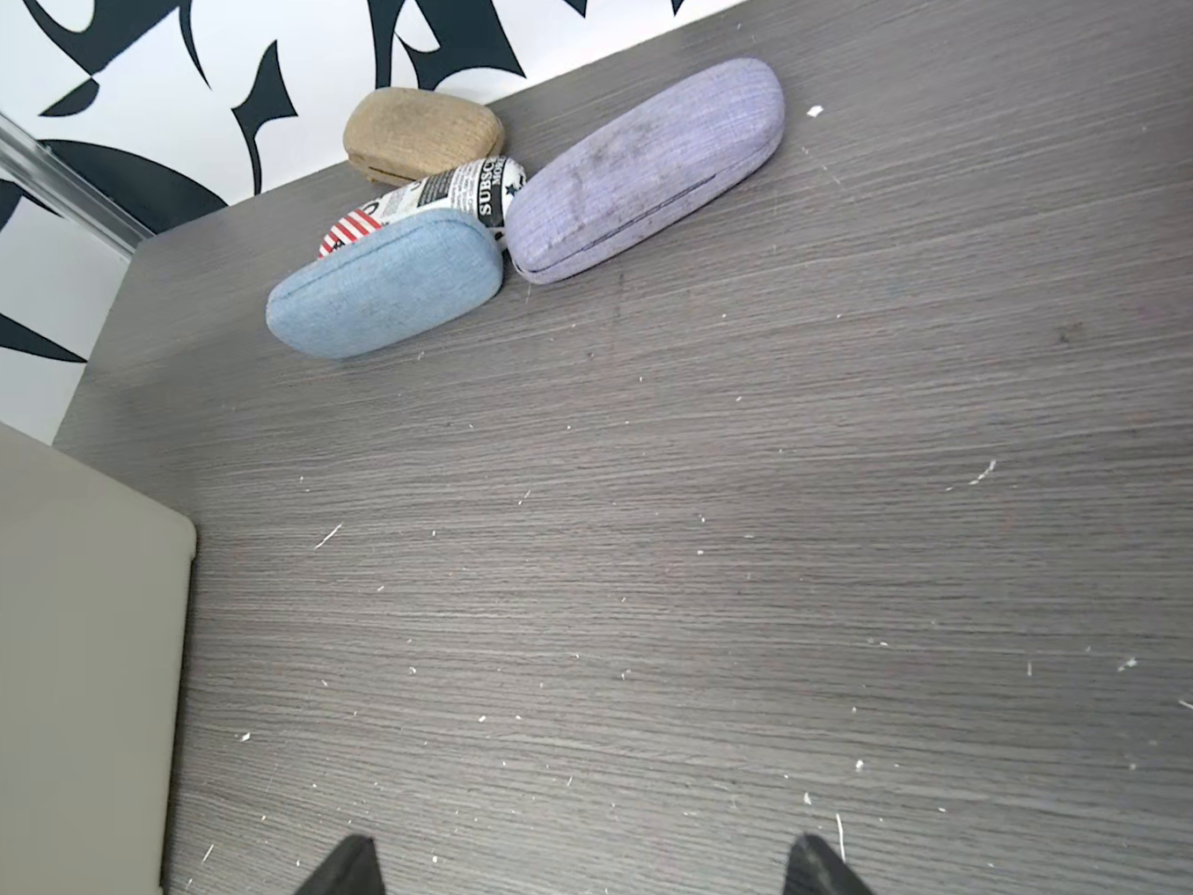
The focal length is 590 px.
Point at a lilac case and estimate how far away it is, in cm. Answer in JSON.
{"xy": [653, 165], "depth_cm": 30.3}
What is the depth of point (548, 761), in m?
0.258
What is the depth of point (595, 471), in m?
0.300
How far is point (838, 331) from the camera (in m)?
0.269
